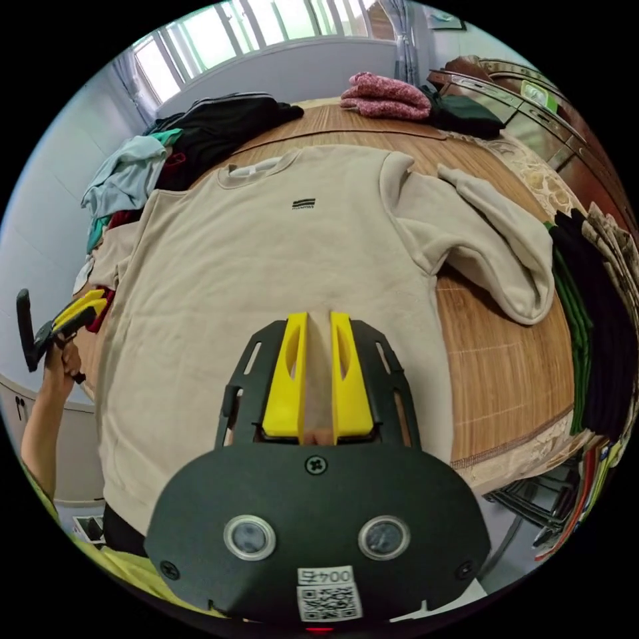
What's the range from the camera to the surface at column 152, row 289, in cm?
28.8 centimeters.

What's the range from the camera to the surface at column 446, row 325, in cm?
19.6 centimeters.

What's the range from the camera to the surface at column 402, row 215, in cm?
23.5 centimeters.

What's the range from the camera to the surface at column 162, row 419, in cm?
20.2 centimeters.

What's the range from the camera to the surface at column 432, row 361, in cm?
16.2 centimeters.

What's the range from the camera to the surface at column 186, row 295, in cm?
26.2 centimeters.

